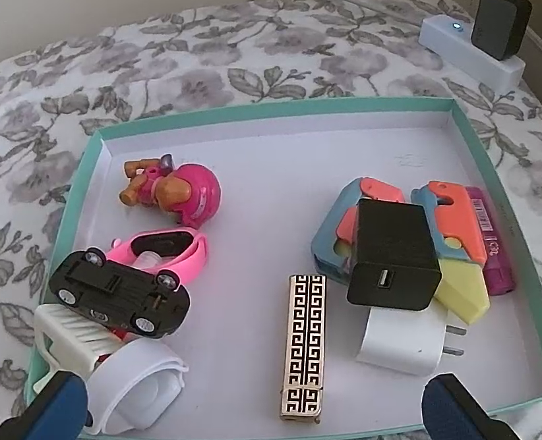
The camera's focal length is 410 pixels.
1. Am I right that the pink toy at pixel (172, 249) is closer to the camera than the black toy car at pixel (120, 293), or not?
no
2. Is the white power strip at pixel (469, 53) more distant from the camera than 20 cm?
yes
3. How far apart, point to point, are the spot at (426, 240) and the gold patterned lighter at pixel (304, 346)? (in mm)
83 mm
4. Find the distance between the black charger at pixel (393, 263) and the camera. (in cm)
18.0 cm
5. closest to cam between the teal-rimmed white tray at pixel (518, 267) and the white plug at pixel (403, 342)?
the white plug
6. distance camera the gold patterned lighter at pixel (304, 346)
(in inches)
8.0 in
